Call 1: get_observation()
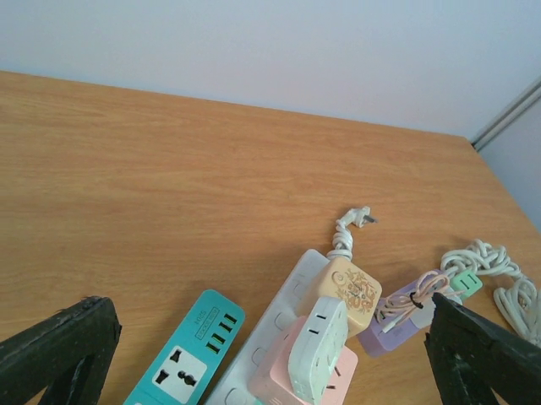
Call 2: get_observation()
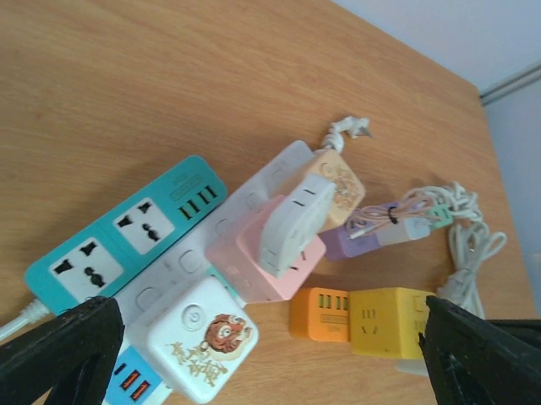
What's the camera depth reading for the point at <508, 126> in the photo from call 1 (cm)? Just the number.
75.7
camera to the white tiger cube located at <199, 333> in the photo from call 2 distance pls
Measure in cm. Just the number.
19.2
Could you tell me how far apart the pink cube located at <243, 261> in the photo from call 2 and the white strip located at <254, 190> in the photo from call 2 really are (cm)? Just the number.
9.7
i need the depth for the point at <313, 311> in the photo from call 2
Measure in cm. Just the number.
30.8
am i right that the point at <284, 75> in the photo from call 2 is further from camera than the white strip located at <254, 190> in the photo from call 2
yep
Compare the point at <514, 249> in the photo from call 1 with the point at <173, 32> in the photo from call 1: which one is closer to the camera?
point at <173, 32> in the photo from call 1
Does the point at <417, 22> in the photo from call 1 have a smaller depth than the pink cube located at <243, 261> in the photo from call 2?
nope
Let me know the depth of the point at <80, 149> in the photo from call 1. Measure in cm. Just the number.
40.7
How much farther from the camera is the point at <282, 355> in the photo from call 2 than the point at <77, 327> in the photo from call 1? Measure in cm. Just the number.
23.5
